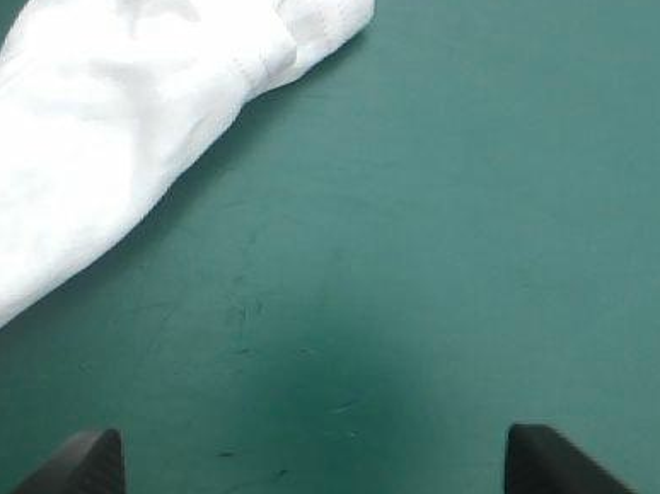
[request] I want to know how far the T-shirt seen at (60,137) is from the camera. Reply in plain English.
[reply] I'd say 28.5 cm.
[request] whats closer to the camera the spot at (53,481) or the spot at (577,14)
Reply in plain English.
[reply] It looks like the spot at (53,481) is nearer.
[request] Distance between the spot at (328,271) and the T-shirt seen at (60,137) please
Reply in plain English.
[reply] I'd say 10.2 cm.
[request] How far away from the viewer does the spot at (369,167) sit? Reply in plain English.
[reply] Somewhere near 28.8 cm.
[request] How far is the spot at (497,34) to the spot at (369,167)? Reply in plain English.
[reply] The distance is about 6.3 cm.
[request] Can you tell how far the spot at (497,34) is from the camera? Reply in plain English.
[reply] The spot at (497,34) sits about 29.4 cm away.
